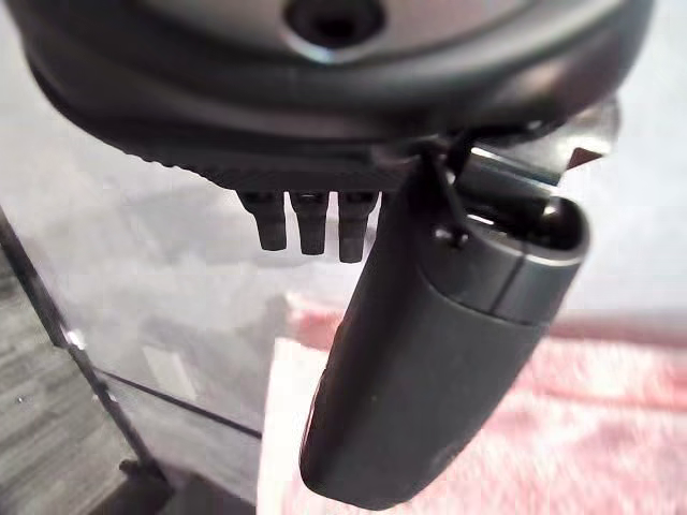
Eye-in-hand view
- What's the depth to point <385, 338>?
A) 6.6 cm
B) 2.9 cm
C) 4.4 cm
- A
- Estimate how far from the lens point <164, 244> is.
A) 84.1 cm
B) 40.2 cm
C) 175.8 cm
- B
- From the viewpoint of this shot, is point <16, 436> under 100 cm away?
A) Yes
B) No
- A
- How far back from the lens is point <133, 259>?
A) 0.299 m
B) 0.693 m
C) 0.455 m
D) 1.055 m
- C
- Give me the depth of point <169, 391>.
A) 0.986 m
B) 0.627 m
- B
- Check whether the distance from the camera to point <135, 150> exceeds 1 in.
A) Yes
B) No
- A
